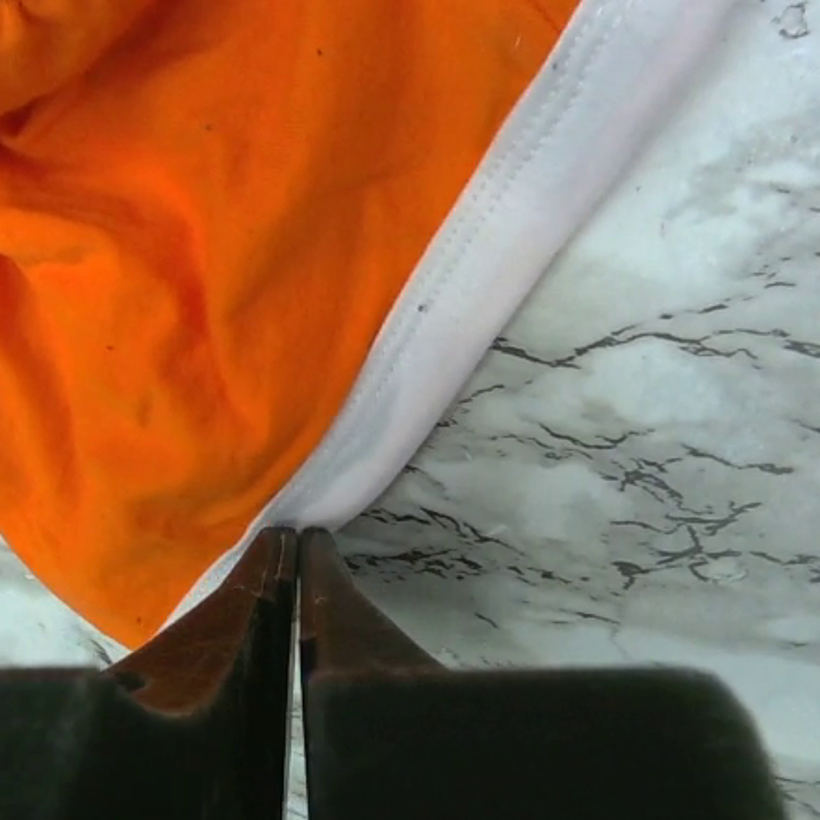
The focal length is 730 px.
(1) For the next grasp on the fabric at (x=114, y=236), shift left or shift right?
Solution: left
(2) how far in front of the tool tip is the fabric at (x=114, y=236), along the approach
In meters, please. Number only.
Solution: 0.027
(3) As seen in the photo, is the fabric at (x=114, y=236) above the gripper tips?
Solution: yes
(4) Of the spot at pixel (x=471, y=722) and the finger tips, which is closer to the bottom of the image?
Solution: the spot at pixel (x=471, y=722)
